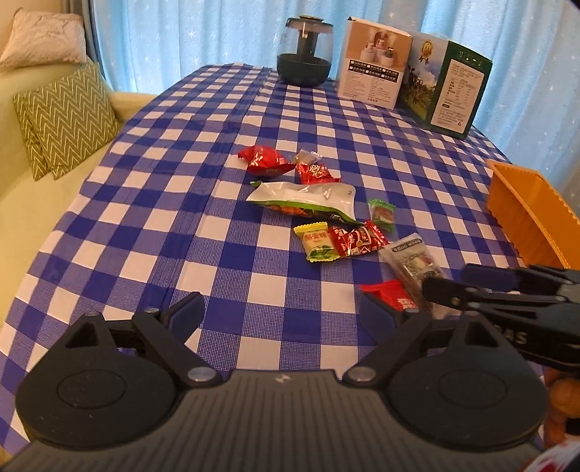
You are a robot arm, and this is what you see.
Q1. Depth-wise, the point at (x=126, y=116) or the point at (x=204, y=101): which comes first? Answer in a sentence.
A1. The point at (x=204, y=101) is nearer the lens.

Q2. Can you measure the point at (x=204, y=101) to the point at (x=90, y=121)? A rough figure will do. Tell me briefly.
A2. About 75 centimetres, straight-line.

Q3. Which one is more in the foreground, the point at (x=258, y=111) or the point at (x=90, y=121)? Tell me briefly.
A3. Looks like the point at (x=258, y=111).

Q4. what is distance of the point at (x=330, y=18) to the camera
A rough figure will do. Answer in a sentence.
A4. Its depth is about 65 centimetres.

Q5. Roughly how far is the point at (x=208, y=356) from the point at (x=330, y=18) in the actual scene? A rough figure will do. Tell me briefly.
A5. Somewhere around 92 centimetres.

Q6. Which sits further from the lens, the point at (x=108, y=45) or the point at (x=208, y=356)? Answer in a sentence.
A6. The point at (x=108, y=45) is further.

